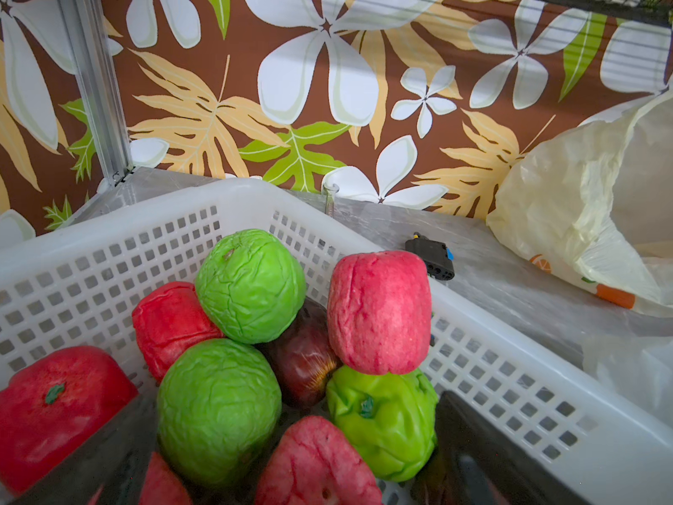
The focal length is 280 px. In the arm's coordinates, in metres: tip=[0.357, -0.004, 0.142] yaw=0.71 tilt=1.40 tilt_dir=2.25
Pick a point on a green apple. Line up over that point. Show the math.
Green apple: at (218, 410)
Where the gripper would land: (274, 479)
Offset right in the image ≈ -0.031 m
Offset up in the image ≈ 0.024 m
Image right, in the arm's axes = (cos(yaw), sin(yaw)) = (cos(0.71), sin(0.71)) = (0.758, 0.652)
Image up, in the arm's axes = (-sin(yaw), cos(yaw)) = (-0.652, 0.758)
Move = offset right · image right + offset up · image up = -0.031 · (0.758, 0.652) + 0.024 · (-0.652, 0.758) = (-0.039, -0.002) m
Goal = tip + move = (0.357, -0.004) + (-0.039, -0.002) = (0.318, -0.006) m
Distance to move = √((-0.039)² + (-0.002)²) = 0.039 m
Lined up before the move (within 0.02 m)? 0.039 ≥ 0.02, so no
